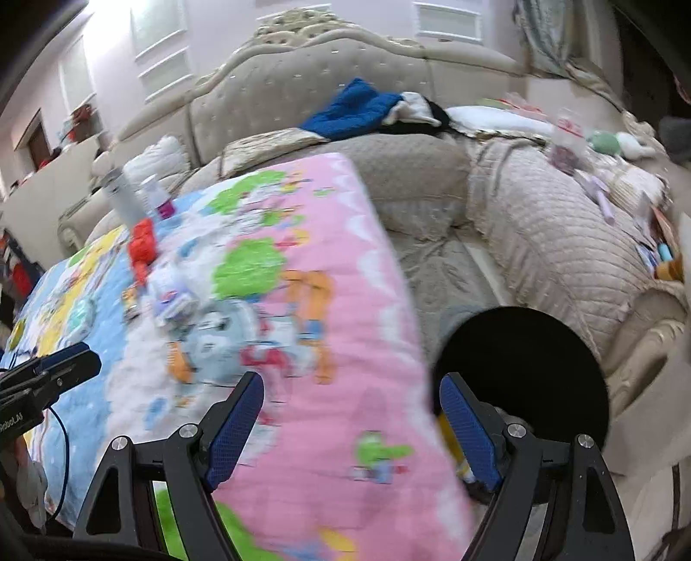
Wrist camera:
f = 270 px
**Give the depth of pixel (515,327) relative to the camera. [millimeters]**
approx. 245mm

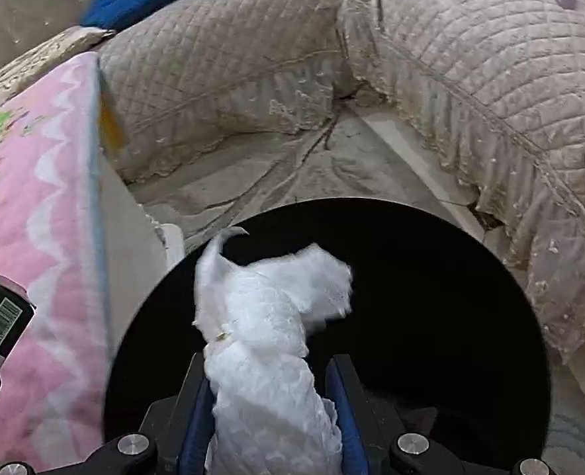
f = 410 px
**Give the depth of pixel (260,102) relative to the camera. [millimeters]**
approx. 1048mm

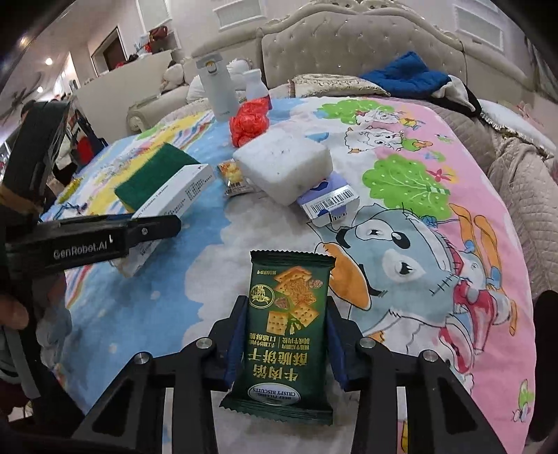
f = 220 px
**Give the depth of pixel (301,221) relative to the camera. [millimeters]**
approx. 174mm

